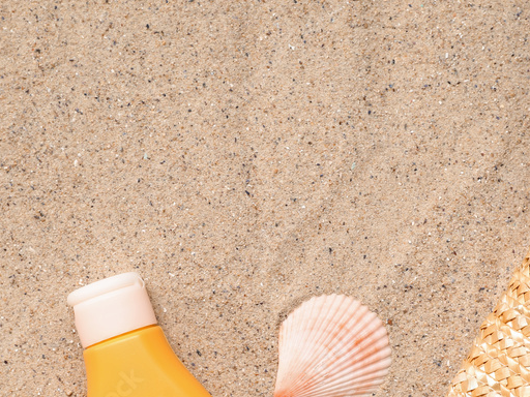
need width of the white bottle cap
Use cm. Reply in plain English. 2.8cm or so.
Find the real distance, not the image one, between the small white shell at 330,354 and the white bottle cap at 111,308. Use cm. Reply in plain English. approx 8.6cm
